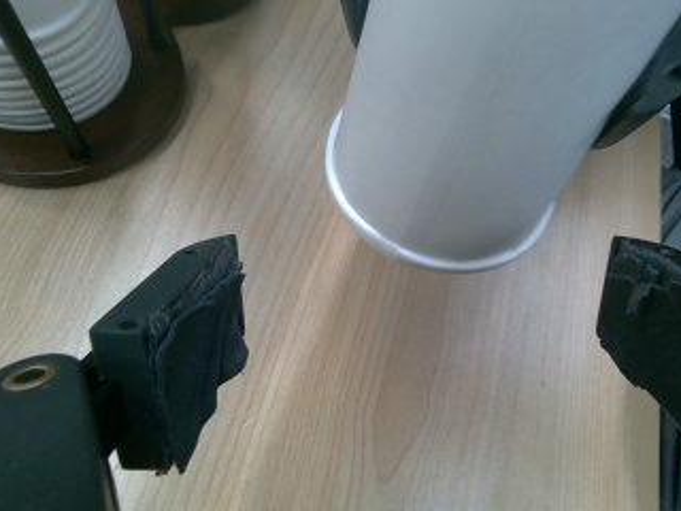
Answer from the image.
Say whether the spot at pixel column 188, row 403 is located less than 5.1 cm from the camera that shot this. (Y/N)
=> N
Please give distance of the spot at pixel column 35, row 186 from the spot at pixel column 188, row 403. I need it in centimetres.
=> approximately 16 cm
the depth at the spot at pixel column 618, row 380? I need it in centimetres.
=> approximately 21 cm
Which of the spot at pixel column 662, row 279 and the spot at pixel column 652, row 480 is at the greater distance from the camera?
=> the spot at pixel column 652, row 480
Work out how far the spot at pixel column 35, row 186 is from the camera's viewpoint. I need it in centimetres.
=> approximately 20 cm
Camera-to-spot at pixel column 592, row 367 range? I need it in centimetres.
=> approximately 21 cm
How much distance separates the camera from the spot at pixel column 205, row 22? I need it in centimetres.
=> approximately 24 cm
